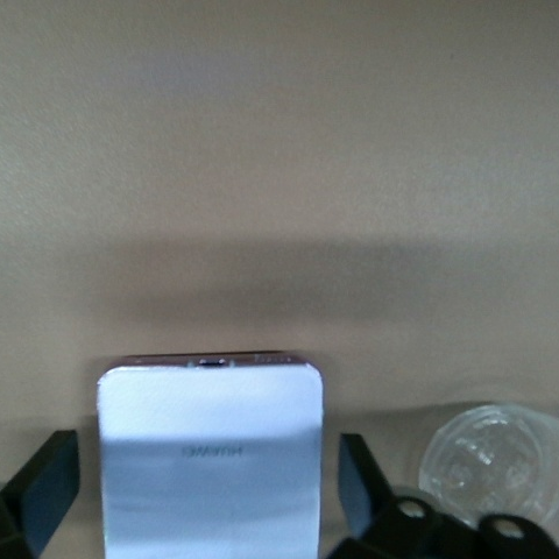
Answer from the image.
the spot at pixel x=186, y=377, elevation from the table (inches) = 0.7
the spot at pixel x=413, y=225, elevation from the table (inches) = 0.0
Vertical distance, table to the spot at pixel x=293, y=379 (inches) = 0.7
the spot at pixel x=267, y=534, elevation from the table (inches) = 0.7
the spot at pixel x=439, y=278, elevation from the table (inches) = 0.0
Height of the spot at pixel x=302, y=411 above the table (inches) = 0.7
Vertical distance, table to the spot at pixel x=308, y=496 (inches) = 0.8
